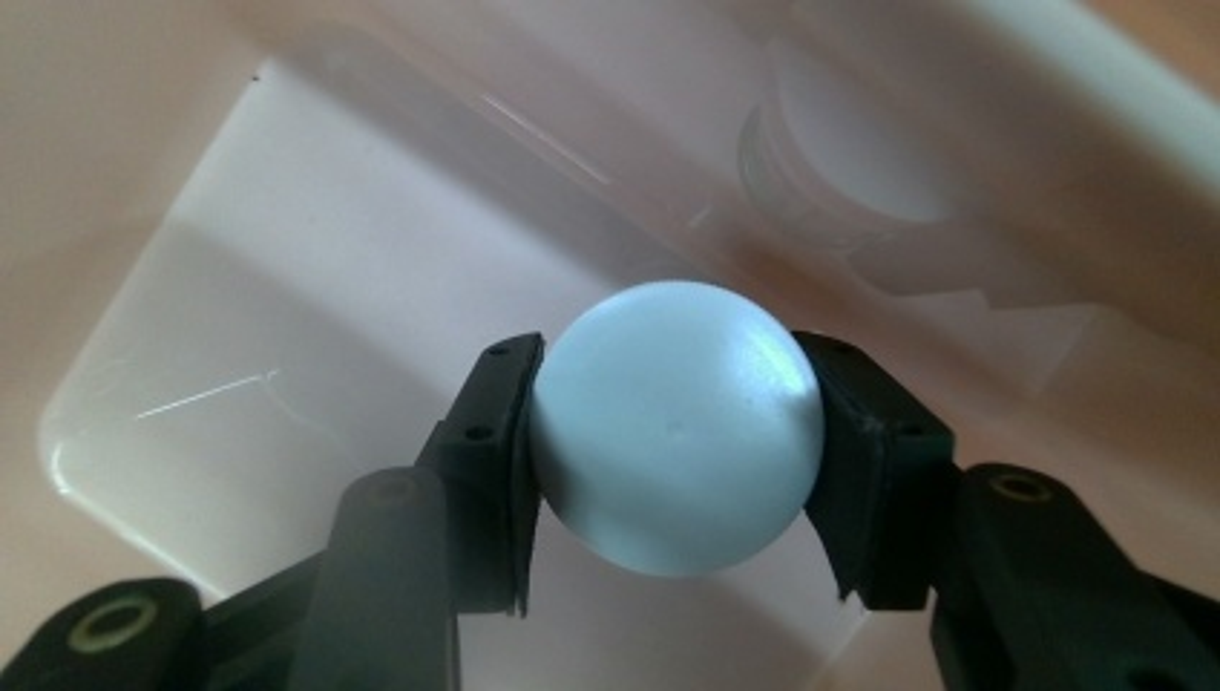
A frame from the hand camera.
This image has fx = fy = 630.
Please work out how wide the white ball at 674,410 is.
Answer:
0.040 m
